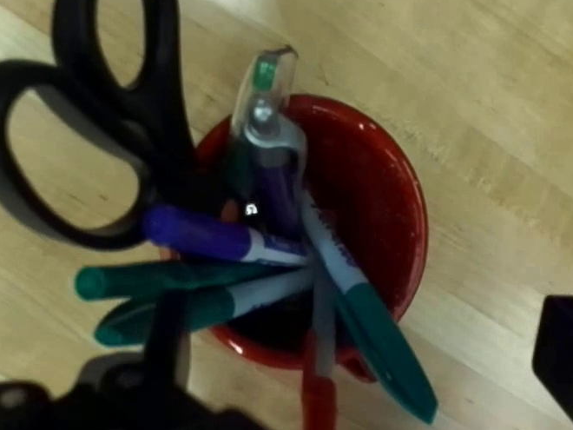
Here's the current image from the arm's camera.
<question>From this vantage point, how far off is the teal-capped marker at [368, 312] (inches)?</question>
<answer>Approximately 8.2 in.</answer>
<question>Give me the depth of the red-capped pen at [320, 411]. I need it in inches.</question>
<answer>About 6.9 in from the camera.</answer>
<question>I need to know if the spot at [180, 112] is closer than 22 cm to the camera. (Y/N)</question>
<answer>Y</answer>
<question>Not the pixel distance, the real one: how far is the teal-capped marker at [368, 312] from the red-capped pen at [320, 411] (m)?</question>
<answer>~0.043 m</answer>
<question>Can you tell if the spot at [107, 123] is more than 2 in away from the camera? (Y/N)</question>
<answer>Y</answer>
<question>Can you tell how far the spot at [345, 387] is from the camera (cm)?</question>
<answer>About 30.3 cm from the camera.</answer>
